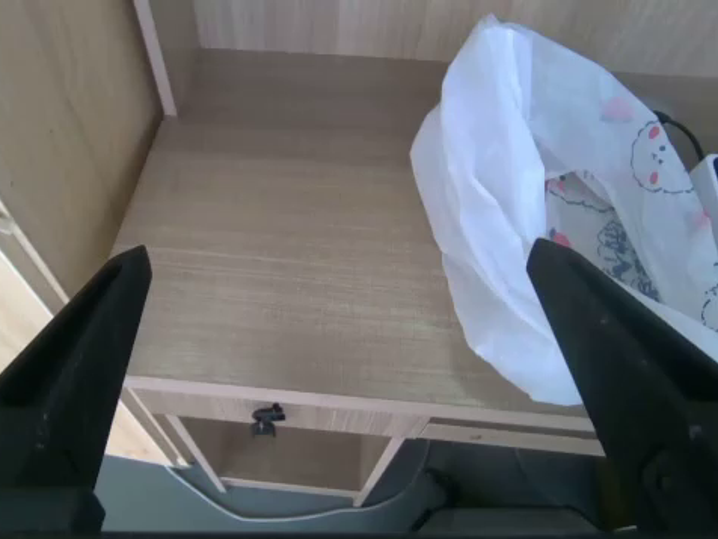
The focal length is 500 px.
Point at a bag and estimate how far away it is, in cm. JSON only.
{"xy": [604, 187], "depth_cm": 50.2}
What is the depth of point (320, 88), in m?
0.625
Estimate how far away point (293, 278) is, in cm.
46.4
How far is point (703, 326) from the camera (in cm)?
35.1
